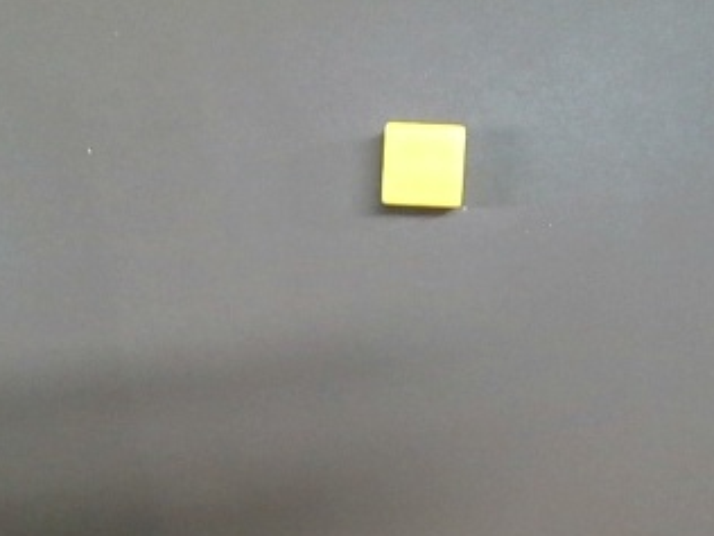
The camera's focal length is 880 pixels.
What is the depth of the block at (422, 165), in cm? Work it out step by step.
True span ≈ 5.4 cm
Edge pixels: (422, 123), (422, 211)
Span in pixels = 211 - 123 = 88 px
Distance from the camera = focal length · true span / span in pixels = 880 · 5.4 / 88 = 54.0 cm
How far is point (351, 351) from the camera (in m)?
0.61
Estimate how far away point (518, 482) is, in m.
0.63
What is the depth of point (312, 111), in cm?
58.3
